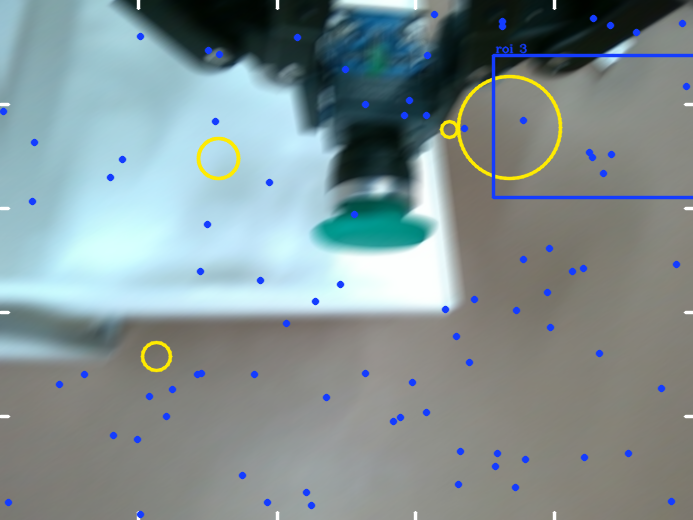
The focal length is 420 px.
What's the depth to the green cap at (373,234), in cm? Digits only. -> 13.2
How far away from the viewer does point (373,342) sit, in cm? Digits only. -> 29.9
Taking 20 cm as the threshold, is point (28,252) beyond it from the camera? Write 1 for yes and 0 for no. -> 1
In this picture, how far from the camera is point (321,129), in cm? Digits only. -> 15.4
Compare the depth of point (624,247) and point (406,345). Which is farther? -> point (624,247)
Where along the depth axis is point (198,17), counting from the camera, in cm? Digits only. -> 9.5
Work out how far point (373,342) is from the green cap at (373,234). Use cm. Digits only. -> 18.0
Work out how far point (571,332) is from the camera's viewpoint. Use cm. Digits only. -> 32.1
